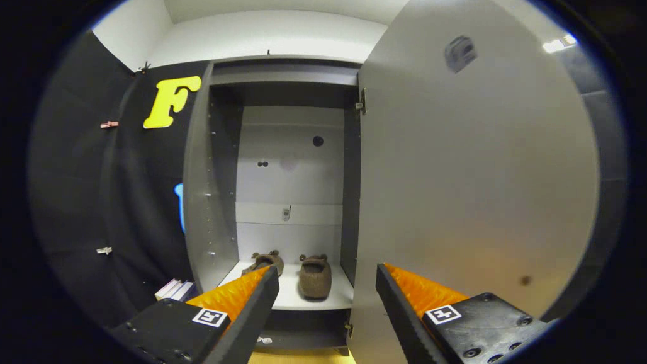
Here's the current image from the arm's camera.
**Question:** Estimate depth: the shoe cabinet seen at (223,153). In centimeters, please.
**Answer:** about 51.9cm

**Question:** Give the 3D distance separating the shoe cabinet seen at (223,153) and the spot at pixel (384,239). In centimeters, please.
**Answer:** about 47.1cm

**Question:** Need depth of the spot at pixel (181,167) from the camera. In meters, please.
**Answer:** about 0.670m

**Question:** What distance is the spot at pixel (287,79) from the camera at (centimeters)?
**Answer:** about 41.5cm

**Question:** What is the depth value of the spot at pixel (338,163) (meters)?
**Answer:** about 0.647m

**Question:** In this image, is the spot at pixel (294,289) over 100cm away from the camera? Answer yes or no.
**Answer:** no

